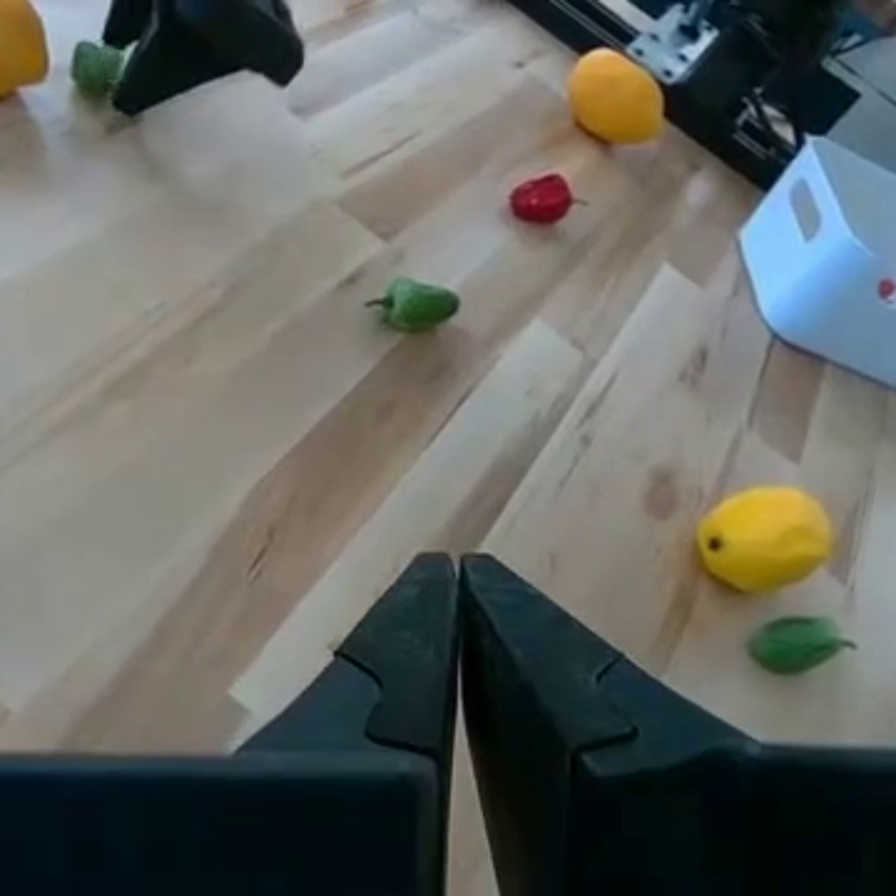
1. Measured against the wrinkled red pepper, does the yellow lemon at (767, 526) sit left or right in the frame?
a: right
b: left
a
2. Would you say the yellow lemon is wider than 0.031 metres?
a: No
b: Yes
b
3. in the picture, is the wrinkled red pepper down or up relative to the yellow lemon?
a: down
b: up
b
